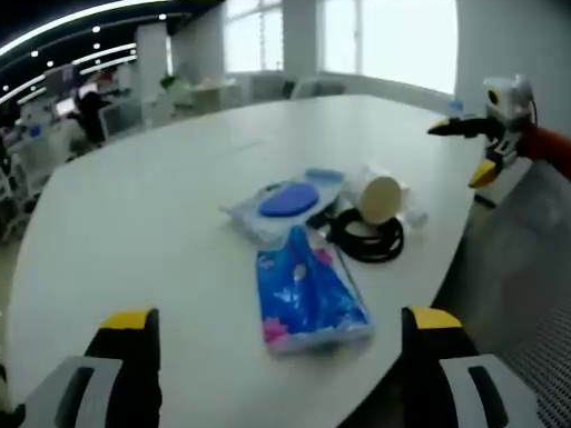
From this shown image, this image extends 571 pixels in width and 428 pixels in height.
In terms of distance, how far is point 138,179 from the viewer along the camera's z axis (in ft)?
1.64

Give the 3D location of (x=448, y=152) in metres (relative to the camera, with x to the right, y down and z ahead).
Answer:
(0.574, -0.212, 0.670)

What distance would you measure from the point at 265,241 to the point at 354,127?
0.72 metres

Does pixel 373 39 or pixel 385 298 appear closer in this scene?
pixel 385 298

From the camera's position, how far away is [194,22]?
149.86 inches

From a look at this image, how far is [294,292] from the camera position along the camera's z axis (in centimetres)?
22.8

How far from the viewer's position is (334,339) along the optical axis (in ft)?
0.60

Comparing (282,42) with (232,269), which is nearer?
(232,269)

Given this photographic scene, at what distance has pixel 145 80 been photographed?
4.10m

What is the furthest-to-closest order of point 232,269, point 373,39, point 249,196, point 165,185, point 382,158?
point 373,39
point 382,158
point 165,185
point 249,196
point 232,269

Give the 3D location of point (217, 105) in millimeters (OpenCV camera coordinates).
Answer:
(-968, -1566, 3045)

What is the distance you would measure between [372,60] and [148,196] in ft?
8.76

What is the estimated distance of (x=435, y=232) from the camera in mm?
329

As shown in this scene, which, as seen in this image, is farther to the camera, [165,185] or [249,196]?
[165,185]

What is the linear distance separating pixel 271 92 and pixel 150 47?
3.97m

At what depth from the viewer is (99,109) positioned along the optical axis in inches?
55.69

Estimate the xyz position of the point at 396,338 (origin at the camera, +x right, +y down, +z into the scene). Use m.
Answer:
(0.113, 0.126, 0.196)

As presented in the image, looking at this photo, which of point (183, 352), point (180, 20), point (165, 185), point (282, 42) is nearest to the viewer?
point (183, 352)

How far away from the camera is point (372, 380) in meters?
0.16

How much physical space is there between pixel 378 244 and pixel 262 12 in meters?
4.06

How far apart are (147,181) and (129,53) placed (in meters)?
6.17

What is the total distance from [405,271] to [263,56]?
12.901ft

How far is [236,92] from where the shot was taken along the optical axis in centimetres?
295.5
